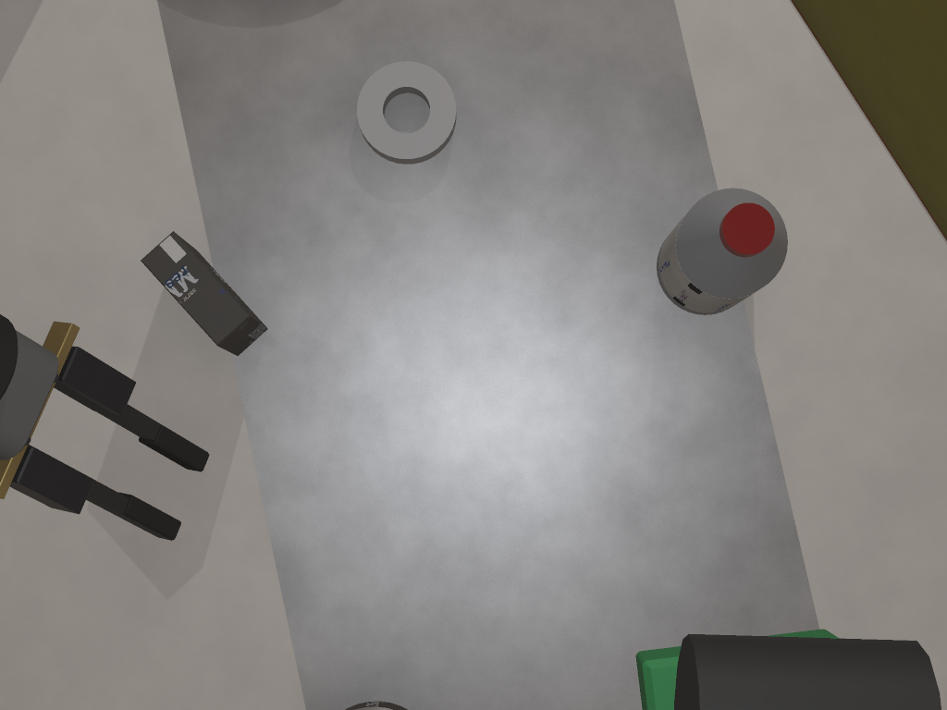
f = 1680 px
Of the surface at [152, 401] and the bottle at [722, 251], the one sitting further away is the surface at [152, 401].
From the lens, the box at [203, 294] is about 1.048 meters away.
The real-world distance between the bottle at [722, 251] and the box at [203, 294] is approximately 0.322 meters.
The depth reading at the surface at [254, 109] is 1.151 meters.
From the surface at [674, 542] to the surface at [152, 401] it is 0.366 meters.
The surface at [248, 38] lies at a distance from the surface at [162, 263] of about 0.196 meters.
